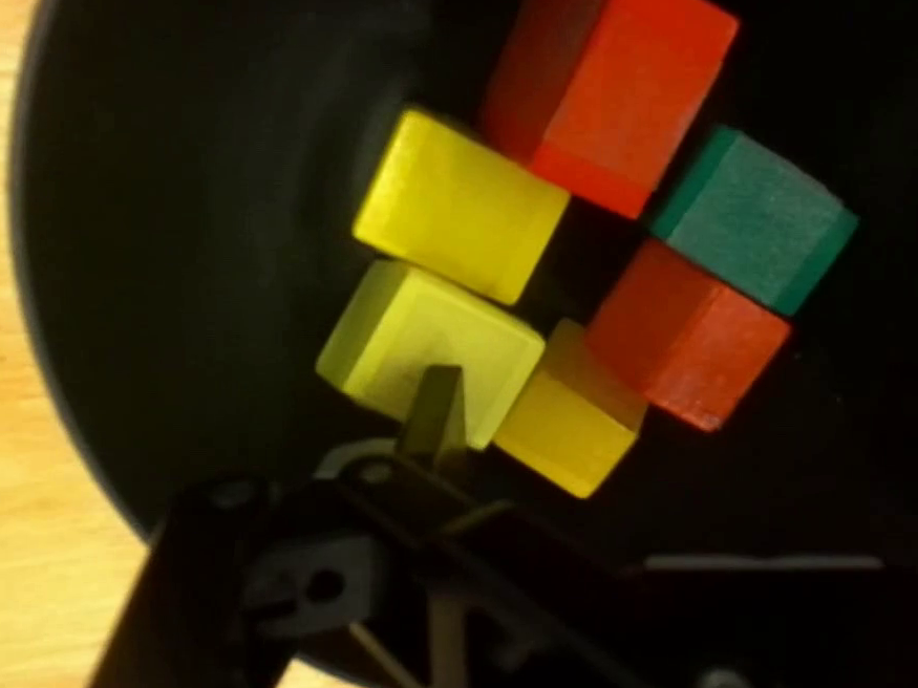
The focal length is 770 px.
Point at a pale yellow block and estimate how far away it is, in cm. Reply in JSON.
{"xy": [481, 338], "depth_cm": 15.3}
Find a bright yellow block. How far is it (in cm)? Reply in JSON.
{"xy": [462, 202], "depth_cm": 15.1}
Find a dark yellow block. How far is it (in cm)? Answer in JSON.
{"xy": [559, 432], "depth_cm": 16.5}
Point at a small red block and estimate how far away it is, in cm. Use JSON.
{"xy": [713, 353], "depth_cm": 15.3}
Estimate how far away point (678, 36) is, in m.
0.132
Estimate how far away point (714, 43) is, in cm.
13.3
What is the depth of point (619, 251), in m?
0.182
